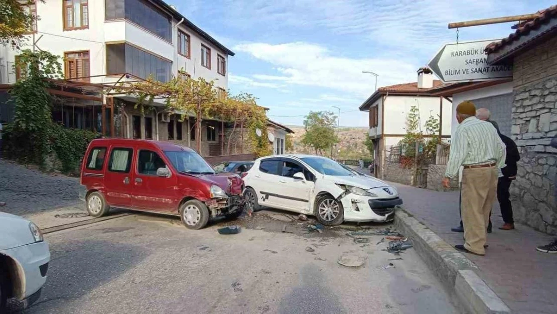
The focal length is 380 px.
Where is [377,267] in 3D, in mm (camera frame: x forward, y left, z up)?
(5613, -1473, -1641)

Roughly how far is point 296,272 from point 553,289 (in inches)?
116

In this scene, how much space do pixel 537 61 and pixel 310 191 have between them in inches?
196

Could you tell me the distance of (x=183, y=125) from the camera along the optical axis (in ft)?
96.4

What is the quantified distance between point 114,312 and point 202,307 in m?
0.90

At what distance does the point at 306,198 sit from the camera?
8812mm

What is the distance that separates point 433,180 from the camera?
53.3 ft

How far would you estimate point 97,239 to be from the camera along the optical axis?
22.6 feet

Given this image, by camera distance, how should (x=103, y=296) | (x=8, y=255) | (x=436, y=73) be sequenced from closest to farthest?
(x=8, y=255), (x=103, y=296), (x=436, y=73)

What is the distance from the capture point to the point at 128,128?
21.9m

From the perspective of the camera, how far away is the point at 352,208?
8.15 m

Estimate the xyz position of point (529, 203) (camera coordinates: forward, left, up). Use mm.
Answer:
(6621, -4393, -809)

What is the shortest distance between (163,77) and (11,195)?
14.5 m

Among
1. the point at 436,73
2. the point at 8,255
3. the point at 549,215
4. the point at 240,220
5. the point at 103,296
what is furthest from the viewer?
the point at 240,220

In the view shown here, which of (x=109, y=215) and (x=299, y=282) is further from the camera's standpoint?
(x=109, y=215)

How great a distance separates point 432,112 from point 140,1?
20572 mm

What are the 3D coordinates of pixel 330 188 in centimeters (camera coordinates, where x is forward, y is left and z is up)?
(842, -117, -69)

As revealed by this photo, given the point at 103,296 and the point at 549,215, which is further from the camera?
the point at 549,215

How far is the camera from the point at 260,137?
106ft

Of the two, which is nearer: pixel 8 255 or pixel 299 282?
pixel 8 255

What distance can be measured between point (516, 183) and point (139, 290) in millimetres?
6813

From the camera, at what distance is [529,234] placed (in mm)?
6051

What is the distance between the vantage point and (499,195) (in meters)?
6.33
